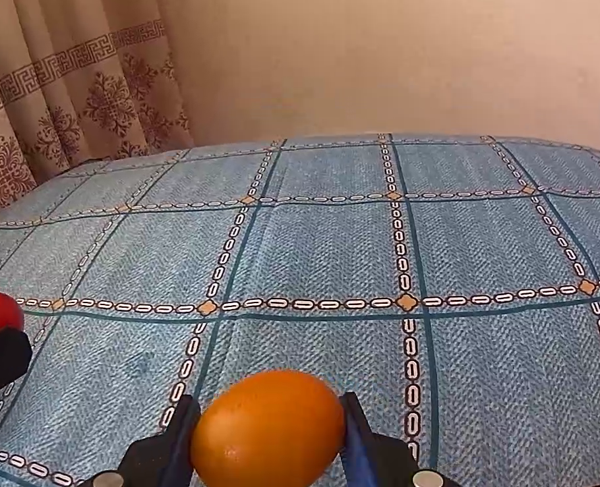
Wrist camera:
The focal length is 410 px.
- The spot at pixel x=433, y=37 to the orange fruit at x=269, y=437, how far?
- Around 104.3 cm.
- The spot at pixel x=4, y=329 or the spot at pixel x=63, y=45, farther from camera?
- My answer is the spot at pixel x=63, y=45.
- What is the true 3D distance from the spot at pixel x=63, y=45 to the spot at pixel x=4, y=329?
- I get 70.7 cm.
- Is the separation between the spot at pixel x=210, y=124 and the camera under 70 cm? (Y/N)
- N
- Depth estimate for the orange fruit at x=269, y=437, please.
- About 8.9 cm from the camera.
- How far do you reckon the spot at pixel x=514, y=290 is from the spot at pixel x=210, y=124?
- My estimate is 102.9 cm.
- Distance from camera: which is greater, the spot at pixel x=433, y=37 or the spot at pixel x=231, y=311?
- The more distant is the spot at pixel x=433, y=37.
